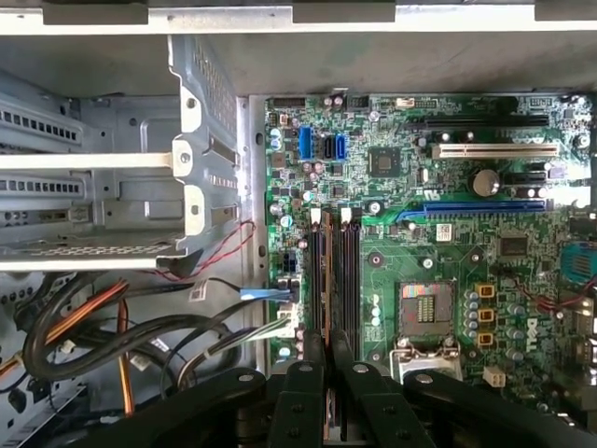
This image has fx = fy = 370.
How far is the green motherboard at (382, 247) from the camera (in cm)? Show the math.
Real size ≈ 22.3 cm
Endpoints: (269, 245), (561, 251)
Apparent size = sqrt((561 - 269)^2 + (251 - 245)^2) = 292 px
Distance = focal length * real size / apparent size = 370 * 22.3 / 292 = 28.3 cm
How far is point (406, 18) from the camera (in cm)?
11.6
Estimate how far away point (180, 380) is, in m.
0.232
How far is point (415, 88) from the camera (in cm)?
25.8
